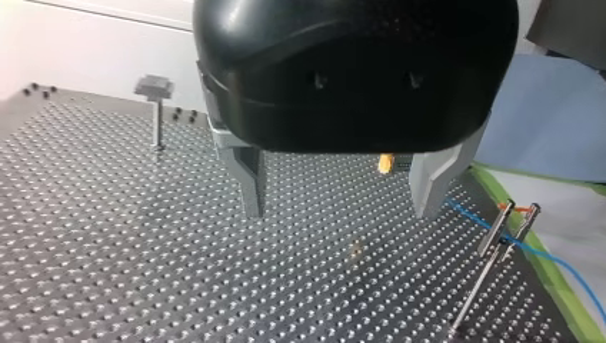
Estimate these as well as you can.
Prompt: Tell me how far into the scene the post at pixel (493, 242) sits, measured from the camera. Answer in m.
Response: Roughly 0.401m from the viewpoint.

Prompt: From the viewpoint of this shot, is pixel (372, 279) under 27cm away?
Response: Nope

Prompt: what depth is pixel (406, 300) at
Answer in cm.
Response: About 49.3cm from the camera.

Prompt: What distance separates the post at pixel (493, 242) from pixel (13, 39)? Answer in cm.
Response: Roughly 129.9cm in a straight line.

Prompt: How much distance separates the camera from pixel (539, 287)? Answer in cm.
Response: The camera is 56.5cm from pixel (539, 287).

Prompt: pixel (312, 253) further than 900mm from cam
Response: Nope

